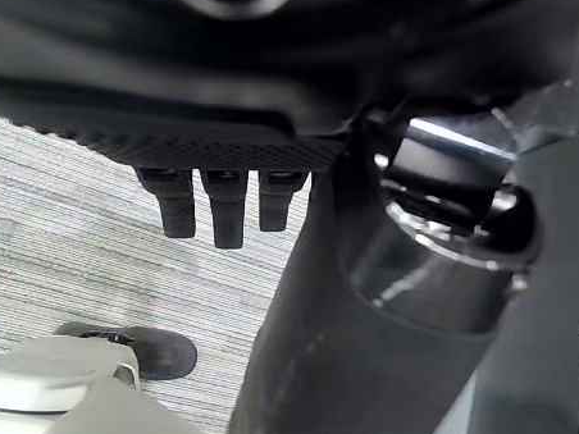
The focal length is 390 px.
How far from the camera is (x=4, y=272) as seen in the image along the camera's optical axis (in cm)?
51.9

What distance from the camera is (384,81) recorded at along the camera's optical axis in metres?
0.06

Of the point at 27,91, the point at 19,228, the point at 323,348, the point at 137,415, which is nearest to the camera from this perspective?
the point at 27,91

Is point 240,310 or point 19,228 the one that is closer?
point 19,228

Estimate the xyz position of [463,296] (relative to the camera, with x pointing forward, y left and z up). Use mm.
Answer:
(62, -27, -13)

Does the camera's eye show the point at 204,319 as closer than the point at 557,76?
No

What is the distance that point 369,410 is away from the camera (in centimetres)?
7.7

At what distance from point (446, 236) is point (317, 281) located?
2.5cm

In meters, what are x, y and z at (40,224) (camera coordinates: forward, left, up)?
(0.544, 0.358, -0.011)

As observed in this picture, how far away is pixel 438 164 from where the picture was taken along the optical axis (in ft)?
0.21

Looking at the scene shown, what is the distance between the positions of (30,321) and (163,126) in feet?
1.96

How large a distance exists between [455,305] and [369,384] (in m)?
0.02

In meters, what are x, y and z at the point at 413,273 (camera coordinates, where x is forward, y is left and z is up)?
(0.063, -0.020, -0.009)

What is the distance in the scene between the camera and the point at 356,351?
0.07 m

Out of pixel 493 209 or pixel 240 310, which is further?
pixel 240 310

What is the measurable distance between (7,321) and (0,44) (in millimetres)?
607

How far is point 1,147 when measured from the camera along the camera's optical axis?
0.54 meters

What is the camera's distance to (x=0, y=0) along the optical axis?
44 mm

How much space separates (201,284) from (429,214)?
0.59 meters

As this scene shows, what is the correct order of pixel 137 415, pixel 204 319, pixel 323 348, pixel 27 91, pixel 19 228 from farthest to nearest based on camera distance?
pixel 204 319, pixel 19 228, pixel 137 415, pixel 323 348, pixel 27 91

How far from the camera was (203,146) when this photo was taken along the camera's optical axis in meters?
0.07

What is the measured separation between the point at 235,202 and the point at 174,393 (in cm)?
53.8

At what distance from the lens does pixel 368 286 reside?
6.7 centimetres
